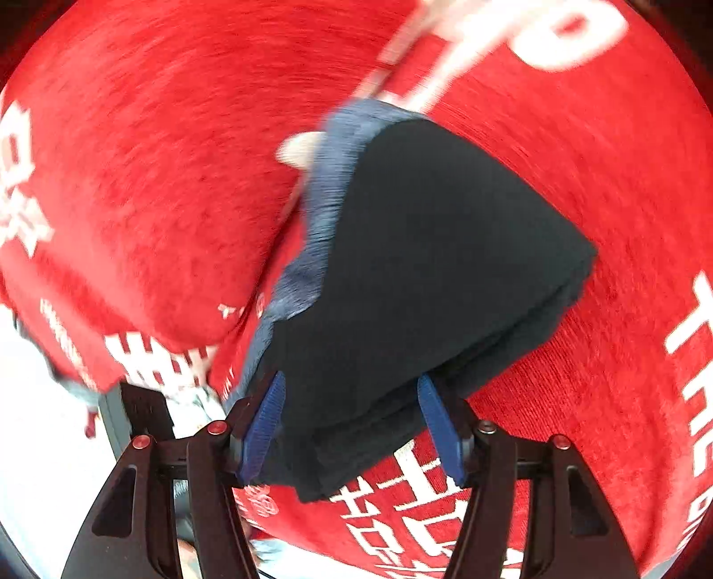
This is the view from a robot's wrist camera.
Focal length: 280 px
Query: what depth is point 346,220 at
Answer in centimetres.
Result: 13 centimetres
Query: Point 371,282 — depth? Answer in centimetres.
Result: 12 centimetres
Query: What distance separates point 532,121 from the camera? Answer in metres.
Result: 0.09 metres
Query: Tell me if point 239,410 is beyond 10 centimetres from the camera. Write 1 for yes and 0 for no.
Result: 0
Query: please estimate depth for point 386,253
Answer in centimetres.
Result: 12 centimetres
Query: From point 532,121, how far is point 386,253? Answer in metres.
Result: 0.11 metres
